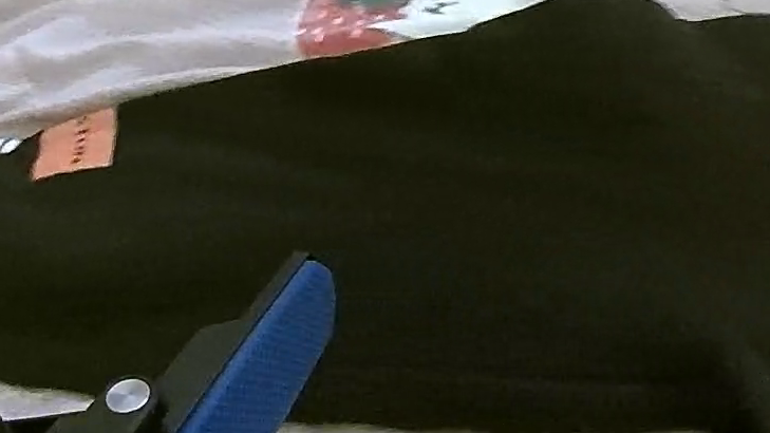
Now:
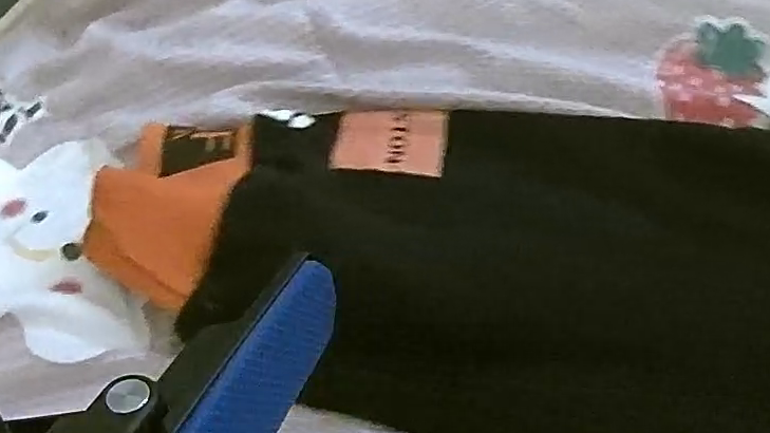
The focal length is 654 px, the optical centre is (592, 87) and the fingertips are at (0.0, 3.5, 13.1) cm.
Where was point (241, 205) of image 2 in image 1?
out of view
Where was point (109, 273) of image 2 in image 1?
out of view
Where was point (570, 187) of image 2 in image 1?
[213, 146]
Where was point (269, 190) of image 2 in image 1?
out of view
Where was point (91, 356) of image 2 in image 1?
out of view
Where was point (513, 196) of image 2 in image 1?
[175, 166]
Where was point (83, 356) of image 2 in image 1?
out of view
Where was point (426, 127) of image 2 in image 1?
[101, 124]
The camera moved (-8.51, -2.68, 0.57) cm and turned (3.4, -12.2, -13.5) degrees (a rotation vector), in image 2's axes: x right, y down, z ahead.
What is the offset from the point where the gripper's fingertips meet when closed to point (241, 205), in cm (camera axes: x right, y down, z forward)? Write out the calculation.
Same point in image 1: out of view, so can't triangulate
Depth ≈ 18.2 cm
Right of the camera ≈ -11.0 cm
Down from the camera ≈ 3.7 cm
From the fingertips = (right, down, depth) - fingertips = (-11.0, 3.7, 18.2) - (0.0, 3.5, 13.1) = (-11.0, 0.2, 5.1) cm
Between the fingers? no
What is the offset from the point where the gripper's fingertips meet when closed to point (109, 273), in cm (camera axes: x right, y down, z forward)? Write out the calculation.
Same point in image 1: out of view, so can't triangulate
Depth ≈ 16.3 cm
Right of the camera ≈ -15.7 cm
Down from the camera ≈ 6.0 cm
From the fingertips = (right, down, depth) - fingertips = (-15.7, 6.0, 16.3) - (0.0, 3.5, 13.1) = (-15.7, 2.5, 3.2) cm
Between the fingers? no
